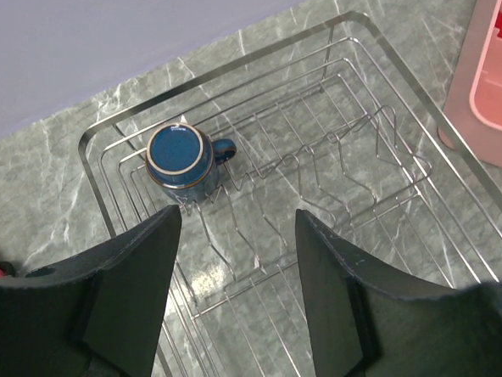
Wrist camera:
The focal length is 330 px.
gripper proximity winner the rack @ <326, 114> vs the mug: the mug
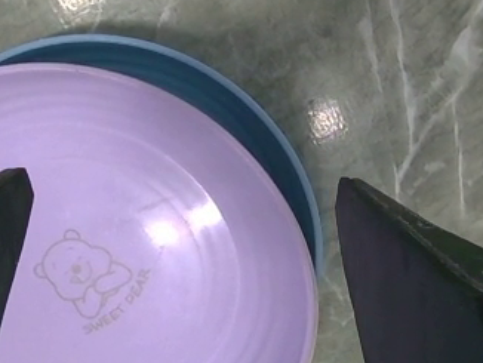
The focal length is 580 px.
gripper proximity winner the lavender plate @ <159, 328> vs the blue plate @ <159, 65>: the blue plate
